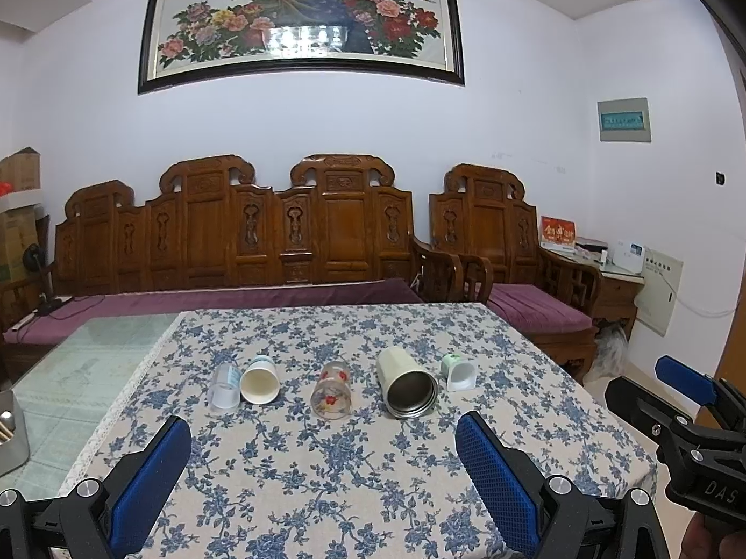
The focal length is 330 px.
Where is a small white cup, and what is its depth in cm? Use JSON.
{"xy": [459, 374], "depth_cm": 59.0}
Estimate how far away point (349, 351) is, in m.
0.75
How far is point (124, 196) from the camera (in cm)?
150.3
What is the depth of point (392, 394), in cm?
54.4
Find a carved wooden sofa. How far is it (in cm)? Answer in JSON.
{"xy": [239, 237], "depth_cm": 158.4}
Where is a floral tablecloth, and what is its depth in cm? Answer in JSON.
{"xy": [325, 496], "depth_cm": 38.7}
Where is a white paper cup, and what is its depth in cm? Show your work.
Position in the image: (260, 381)
Opposite edges: (252, 360), (265, 403)
Size in pixels = √((265 − 252)² + (403 − 360)²) = 45 px
True size ≈ 8.1 cm
Distance = focal length × true size ÷ size in pixels = 330 × 8.1 ÷ 45 = 59.4 cm
